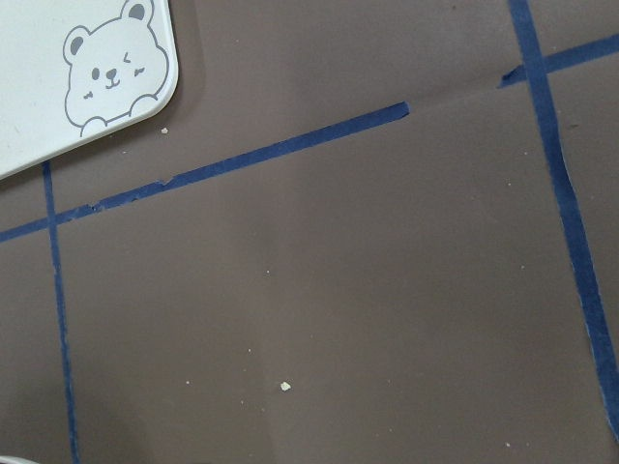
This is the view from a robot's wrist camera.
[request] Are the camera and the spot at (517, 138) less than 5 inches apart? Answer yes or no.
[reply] No.
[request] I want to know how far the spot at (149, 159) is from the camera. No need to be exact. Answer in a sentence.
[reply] The distance between the camera and the spot at (149, 159) comes out to 14 inches.
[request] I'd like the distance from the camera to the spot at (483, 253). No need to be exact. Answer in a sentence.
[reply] The spot at (483, 253) appears at a camera distance of 10 inches.
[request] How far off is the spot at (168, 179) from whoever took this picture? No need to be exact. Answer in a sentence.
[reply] The camera is separated from the spot at (168, 179) by 14 inches.
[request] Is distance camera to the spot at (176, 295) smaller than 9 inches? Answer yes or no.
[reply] No.
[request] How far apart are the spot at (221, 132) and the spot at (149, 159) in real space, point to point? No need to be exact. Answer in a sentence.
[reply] The spot at (221, 132) and the spot at (149, 159) are 3 inches apart.
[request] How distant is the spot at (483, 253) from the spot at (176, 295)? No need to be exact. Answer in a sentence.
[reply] A straight line from the spot at (176, 295) to the spot at (483, 253) would be 9 inches long.
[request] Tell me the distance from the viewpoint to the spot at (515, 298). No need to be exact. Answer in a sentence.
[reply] Looking through the camera, the spot at (515, 298) is about 10 inches away.
